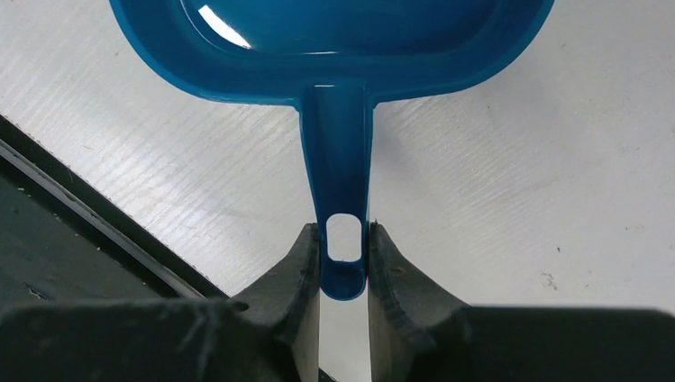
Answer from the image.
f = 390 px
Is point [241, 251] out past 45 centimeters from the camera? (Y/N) N
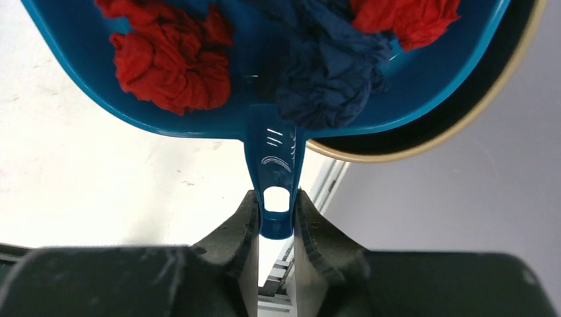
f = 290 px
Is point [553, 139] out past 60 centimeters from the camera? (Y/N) N
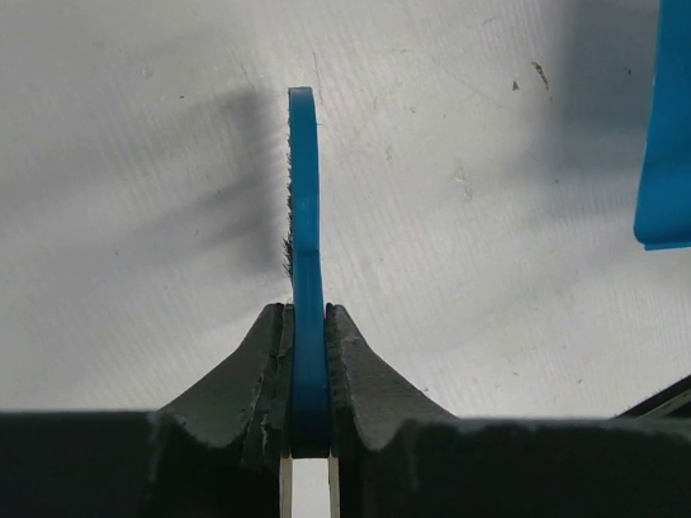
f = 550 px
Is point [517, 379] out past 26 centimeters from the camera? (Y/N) Y
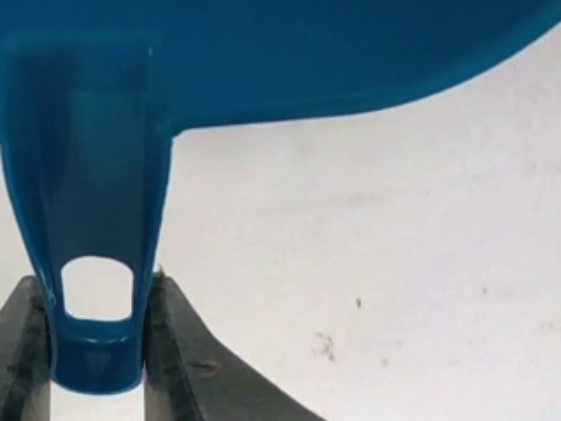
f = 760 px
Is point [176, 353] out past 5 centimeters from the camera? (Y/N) Y
